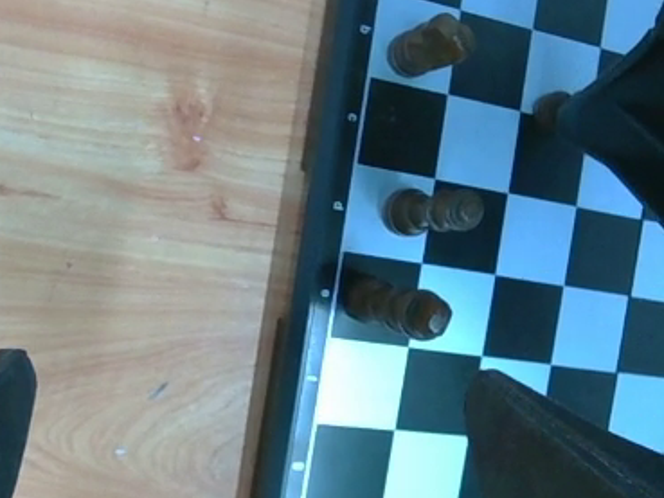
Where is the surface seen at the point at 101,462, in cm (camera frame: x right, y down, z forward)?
(-8.3, 7.7, 26.9)

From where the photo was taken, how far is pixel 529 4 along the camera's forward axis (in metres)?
0.307

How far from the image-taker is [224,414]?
285 millimetres

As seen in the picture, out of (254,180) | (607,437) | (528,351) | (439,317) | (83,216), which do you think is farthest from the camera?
(528,351)

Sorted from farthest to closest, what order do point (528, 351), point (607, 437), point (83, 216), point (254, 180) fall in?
point (528, 351), point (254, 180), point (83, 216), point (607, 437)

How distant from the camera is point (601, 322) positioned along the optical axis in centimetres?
32.4

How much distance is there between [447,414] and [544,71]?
137 millimetres

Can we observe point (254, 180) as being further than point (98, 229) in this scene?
Yes

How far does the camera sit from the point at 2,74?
0.829ft

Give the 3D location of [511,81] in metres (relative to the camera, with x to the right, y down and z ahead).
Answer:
(0.067, -0.063, 0.305)

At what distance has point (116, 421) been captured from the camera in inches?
10.64

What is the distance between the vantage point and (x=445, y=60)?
0.859ft

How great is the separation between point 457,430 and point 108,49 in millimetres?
191

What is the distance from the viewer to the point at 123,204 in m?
0.269

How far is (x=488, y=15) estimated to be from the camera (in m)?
0.301

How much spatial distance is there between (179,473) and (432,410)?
98mm

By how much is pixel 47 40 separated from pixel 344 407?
0.544ft

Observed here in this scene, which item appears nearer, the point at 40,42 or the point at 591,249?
the point at 40,42

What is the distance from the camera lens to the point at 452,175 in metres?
0.297

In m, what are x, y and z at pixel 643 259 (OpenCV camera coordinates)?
(0.126, 0.005, 0.331)

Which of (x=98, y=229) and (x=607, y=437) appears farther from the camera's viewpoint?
(x=98, y=229)

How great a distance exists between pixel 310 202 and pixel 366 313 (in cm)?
4.4

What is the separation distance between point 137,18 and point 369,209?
10.6 cm
